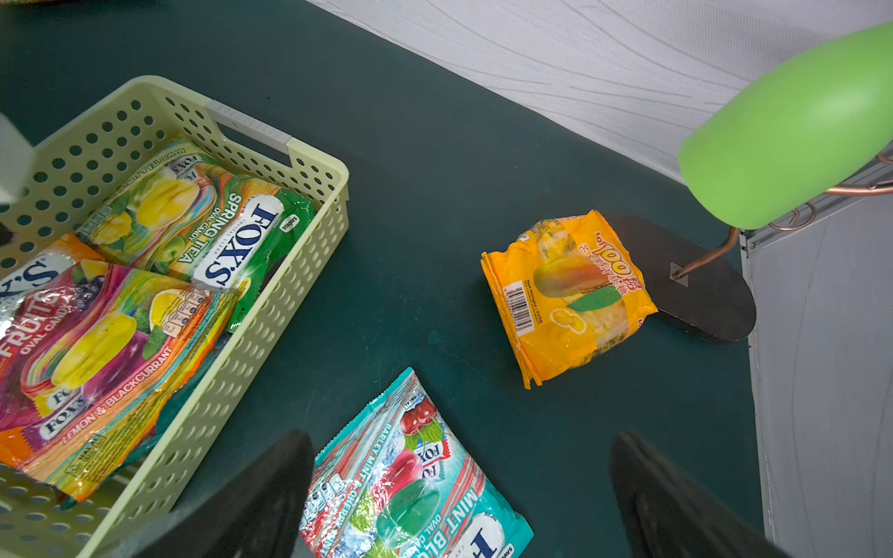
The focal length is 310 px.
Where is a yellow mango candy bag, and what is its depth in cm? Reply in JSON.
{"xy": [565, 282], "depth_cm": 34.0}
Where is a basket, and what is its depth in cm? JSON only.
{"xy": [88, 157], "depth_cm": 26.5}
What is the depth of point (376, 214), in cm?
37.9
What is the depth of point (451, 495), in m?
0.264
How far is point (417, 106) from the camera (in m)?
0.472
